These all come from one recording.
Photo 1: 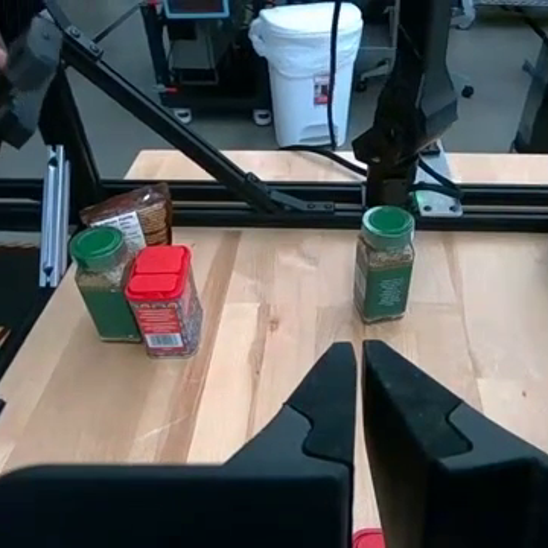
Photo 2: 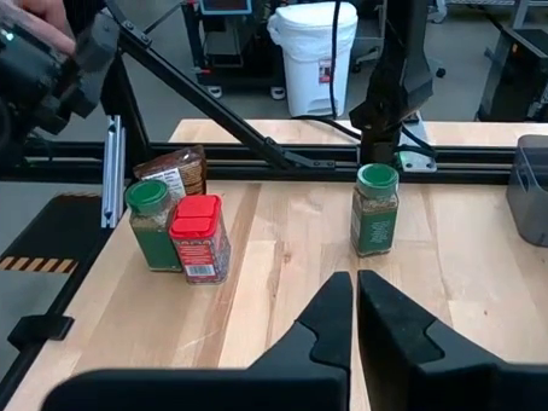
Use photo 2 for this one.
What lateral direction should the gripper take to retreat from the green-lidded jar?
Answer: left
